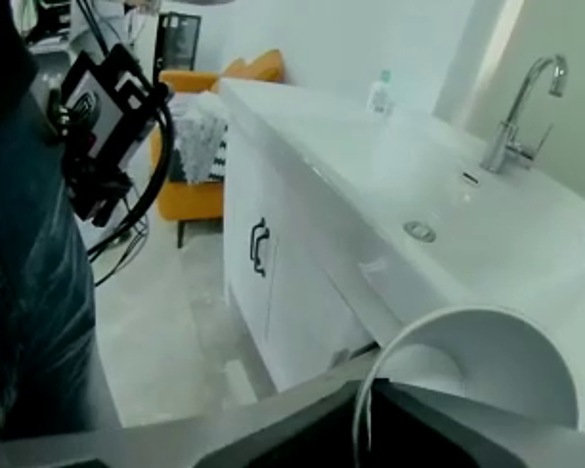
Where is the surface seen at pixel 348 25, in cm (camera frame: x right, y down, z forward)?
(17.9, -82.8, 96.8)

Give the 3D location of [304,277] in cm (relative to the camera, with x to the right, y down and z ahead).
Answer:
(1.8, 6.9, 44.8)

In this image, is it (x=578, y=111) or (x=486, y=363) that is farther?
(x=578, y=111)

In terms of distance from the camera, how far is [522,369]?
91 millimetres

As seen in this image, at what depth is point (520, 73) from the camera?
561 mm

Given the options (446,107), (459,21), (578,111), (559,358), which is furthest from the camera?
(446,107)

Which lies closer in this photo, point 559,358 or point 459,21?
point 559,358

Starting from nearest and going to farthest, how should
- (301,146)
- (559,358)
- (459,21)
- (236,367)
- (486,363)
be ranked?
(559,358) → (486,363) → (301,146) → (459,21) → (236,367)

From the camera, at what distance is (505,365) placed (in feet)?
0.319

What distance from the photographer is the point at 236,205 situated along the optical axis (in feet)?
2.537

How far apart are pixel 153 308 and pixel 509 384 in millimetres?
1155

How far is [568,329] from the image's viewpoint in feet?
0.559

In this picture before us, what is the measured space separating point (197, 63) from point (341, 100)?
10.498 ft

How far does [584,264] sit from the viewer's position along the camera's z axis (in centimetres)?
27.6

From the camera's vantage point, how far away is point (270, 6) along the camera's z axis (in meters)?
1.665

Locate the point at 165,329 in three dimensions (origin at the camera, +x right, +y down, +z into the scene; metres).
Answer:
(-0.458, 0.329, 0.992)

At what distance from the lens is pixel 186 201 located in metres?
1.193

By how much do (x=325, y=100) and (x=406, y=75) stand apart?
0.916 ft

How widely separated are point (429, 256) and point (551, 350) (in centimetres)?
12.3

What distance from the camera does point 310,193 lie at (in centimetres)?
31.5

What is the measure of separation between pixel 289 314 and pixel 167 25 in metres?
3.632

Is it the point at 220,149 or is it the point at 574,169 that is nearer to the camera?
the point at 574,169

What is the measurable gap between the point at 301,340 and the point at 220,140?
86.0cm
